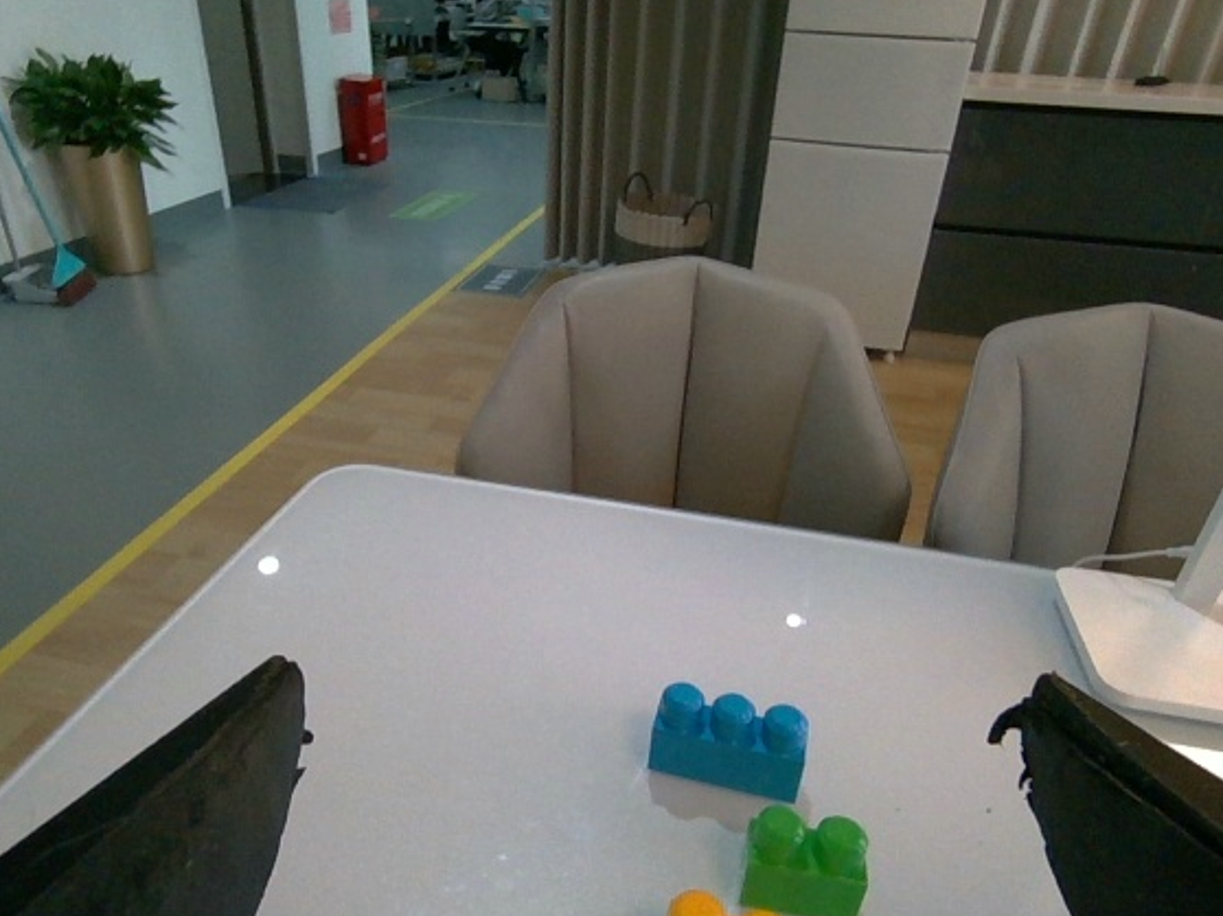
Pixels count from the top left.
**Along whichever side is longest, how long is the blue brick at <726, 746>?**
Approximately 3.6 in.

